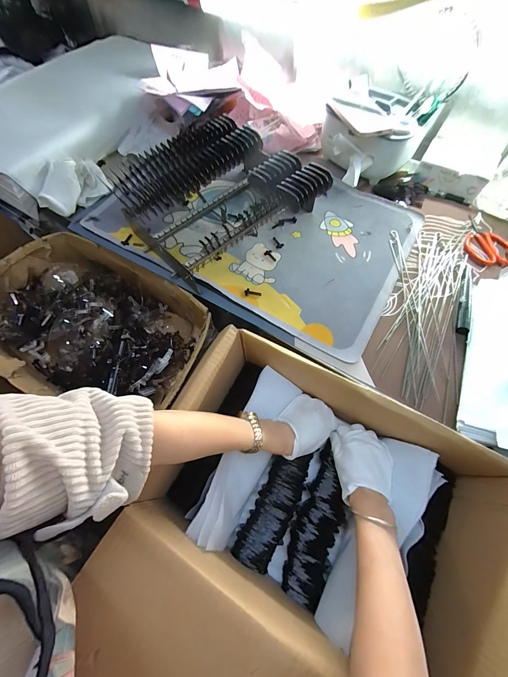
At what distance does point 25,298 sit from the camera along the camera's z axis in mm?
579

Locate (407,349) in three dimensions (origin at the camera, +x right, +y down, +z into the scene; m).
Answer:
(0.244, 0.018, 0.439)

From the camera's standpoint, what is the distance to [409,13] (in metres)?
0.532

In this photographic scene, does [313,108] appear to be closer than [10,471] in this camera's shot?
No

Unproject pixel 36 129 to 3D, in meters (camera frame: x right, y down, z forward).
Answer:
(-0.590, -0.566, 0.751)

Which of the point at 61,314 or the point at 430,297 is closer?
the point at 430,297

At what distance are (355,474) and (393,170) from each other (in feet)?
2.049

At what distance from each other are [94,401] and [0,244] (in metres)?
0.628

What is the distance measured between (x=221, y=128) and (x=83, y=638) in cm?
76.9

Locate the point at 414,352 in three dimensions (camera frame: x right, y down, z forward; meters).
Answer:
(0.254, 0.022, 0.438)

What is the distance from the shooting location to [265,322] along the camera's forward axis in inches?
18.20

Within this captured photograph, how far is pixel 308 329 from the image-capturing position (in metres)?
0.455

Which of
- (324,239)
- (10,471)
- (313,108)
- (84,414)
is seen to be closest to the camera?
(10,471)

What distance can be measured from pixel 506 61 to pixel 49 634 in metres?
0.973

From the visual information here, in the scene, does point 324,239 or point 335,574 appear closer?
point 335,574

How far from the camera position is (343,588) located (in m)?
0.364

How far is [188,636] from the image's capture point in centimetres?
27.5

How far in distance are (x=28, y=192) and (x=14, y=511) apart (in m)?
0.632

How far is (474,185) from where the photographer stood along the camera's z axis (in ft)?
1.913

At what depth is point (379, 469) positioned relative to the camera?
0.395m

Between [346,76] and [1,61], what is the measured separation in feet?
3.476

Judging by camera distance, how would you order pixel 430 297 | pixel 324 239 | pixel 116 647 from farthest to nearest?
pixel 324 239 → pixel 430 297 → pixel 116 647

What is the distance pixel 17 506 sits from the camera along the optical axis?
0.182 meters
